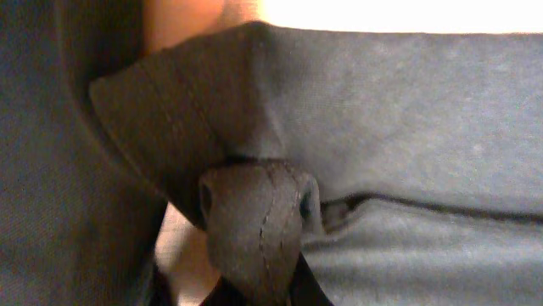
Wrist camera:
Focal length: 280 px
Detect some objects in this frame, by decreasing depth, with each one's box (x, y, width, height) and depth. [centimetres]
dark gray fabric: [304, 200, 239, 105], 11.4 cm
dark gray fabric: [0, 0, 166, 306], 9.4 cm

